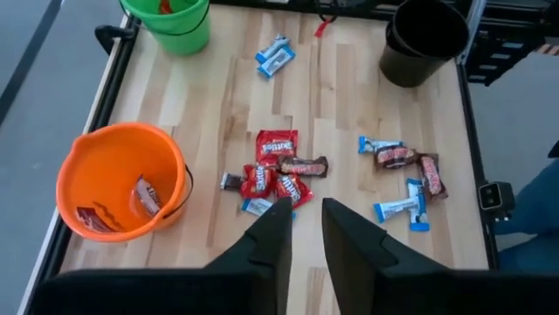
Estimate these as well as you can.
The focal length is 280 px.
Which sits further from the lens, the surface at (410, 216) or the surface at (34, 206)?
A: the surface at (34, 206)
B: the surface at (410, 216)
A
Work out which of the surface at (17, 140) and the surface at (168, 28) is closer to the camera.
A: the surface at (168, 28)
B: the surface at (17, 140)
A
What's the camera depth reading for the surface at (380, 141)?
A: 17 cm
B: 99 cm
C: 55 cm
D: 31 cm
C
